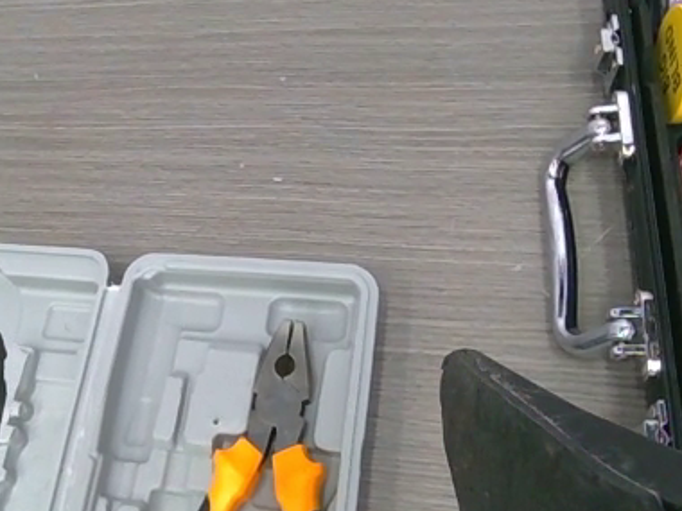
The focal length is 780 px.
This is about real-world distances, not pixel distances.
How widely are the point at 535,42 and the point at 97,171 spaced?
241 millimetres

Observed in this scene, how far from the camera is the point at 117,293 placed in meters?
0.367

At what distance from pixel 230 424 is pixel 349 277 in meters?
0.083

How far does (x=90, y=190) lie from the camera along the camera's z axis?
1.354 feet

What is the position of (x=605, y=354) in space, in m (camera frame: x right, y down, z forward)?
(0.110, 0.042, 0.343)

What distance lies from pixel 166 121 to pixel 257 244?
0.097 metres

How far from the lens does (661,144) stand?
0.339 metres

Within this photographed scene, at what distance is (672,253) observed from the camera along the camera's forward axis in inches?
12.65

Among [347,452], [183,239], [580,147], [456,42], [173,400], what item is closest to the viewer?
[347,452]

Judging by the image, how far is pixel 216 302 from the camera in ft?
1.197

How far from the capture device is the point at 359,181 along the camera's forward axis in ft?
1.294

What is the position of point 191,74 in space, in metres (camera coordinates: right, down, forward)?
(-0.086, -0.103, 0.438)

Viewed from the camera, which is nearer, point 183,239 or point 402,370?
point 402,370

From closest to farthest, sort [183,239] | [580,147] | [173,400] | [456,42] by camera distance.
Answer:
[173,400]
[580,147]
[183,239]
[456,42]

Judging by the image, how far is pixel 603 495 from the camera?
0.090 metres

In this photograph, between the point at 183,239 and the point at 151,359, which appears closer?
the point at 151,359

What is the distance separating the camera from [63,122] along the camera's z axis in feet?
1.428

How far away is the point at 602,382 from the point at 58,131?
1.026 feet

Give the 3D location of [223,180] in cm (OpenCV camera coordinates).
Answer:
(-6.2, -3.9, 40.5)

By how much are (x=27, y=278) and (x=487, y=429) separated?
0.310 m

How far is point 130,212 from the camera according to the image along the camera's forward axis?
0.404 meters

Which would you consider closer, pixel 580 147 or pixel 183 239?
pixel 580 147

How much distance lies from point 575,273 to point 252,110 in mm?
186
